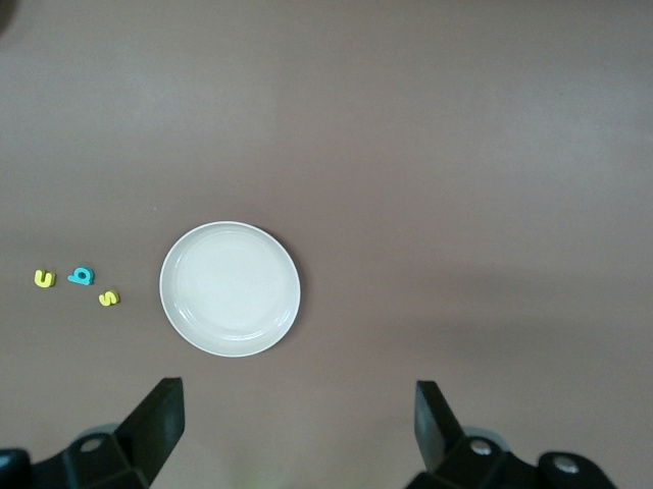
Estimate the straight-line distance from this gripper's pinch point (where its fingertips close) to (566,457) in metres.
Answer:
0.10

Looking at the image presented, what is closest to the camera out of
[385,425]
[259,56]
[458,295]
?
[259,56]

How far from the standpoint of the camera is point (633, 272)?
56.5cm

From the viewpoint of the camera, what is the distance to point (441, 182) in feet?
1.79

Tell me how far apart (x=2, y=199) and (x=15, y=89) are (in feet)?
0.51

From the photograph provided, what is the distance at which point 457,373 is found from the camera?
0.60 metres

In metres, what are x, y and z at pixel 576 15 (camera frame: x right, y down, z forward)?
(0.318, -0.296, 0.502)

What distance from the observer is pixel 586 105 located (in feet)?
1.71

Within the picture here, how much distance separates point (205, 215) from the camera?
0.56 metres

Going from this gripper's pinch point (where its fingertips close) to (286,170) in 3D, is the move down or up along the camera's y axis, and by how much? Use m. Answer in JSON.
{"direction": "up", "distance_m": 0.164}

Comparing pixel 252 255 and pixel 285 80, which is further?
pixel 252 255

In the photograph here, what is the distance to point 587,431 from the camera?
613mm

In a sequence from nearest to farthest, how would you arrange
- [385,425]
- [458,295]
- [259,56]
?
1. [259,56]
2. [458,295]
3. [385,425]

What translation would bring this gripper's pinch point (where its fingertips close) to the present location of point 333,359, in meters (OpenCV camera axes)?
(0.017, 0.112, 0.435)

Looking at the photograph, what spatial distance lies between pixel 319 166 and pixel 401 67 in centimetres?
16.8

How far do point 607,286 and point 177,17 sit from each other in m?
0.70

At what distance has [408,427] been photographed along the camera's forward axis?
2.031ft

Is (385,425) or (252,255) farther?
(385,425)

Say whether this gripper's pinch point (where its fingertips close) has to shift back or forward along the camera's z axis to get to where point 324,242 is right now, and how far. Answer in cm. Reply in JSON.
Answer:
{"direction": "forward", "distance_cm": 40.0}

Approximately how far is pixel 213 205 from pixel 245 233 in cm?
6.0

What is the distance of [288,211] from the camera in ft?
1.82

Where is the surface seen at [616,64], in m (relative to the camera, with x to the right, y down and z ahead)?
(0.377, -0.238, 0.512)

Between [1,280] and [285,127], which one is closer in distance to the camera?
[285,127]

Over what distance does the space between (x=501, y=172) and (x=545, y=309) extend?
8.42 inches

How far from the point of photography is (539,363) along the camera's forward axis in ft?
1.95

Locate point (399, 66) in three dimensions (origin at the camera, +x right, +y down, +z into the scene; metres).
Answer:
(0.093, -0.236, 0.517)

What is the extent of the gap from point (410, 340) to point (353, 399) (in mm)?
130
